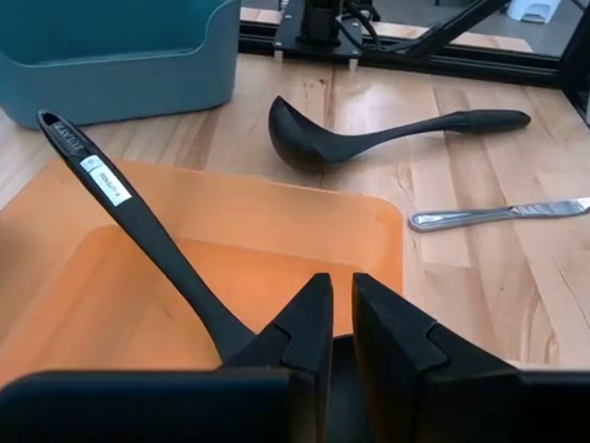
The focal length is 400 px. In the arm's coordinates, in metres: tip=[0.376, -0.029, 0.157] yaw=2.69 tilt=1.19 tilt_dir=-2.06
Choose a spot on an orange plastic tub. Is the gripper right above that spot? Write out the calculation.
Orange plastic tub: pixel (368, 246)
Where the gripper would land: below the image
Offset right in the image ≈ 0.052 m
Offset up in the image ≈ 0.165 m
Image right, in the arm's axes = (cos(yaw), sin(yaw)) = (cos(2.69), sin(2.69)) = (-0.900, 0.436)
Image up, in the arm's axes = (-sin(yaw), cos(yaw)) = (-0.436, -0.900)
Move = offset right · image right + offset up · image up = 0.052 · (-0.900, 0.436) + 0.165 · (-0.436, -0.900) = (-0.119, -0.126) m
Goal = tip + move = (0.376, -0.029) + (-0.119, -0.126) = (0.257, -0.155) m
Length of the move = √((-0.119)² + (-0.126)²) = 0.173 m
Lined up (within 0.02 m)? 0.173 ≥ 0.02, so no
